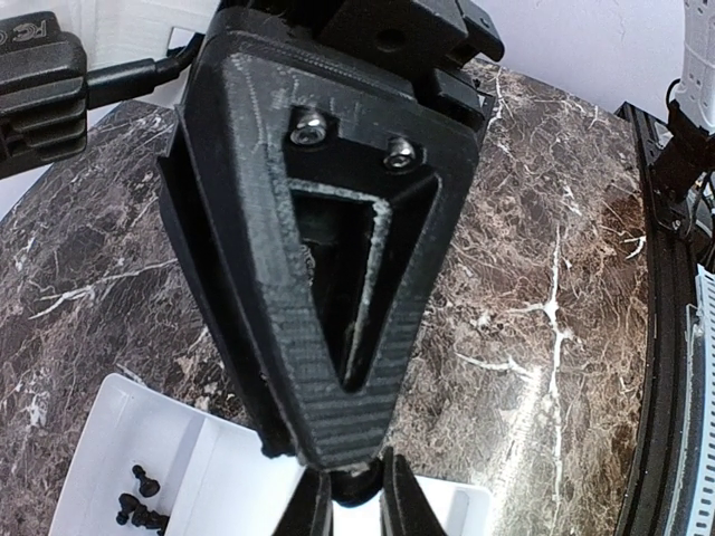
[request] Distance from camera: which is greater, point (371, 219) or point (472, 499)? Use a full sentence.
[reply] Between point (371, 219) and point (472, 499), the one lying at greater depth is point (472, 499).
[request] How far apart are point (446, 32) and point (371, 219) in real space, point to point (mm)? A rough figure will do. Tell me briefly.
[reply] The straight-line distance between point (446, 32) and point (371, 219) is 45 mm.
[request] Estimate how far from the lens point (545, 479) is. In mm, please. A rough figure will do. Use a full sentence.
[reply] The distance from the camera to point (545, 479) comes out to 224 mm.
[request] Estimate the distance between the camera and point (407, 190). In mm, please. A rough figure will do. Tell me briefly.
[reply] Point (407, 190) sits 85 mm from the camera.
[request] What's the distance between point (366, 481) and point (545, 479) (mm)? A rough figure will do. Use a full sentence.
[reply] A straight line from point (366, 481) to point (545, 479) would be 229 mm long.
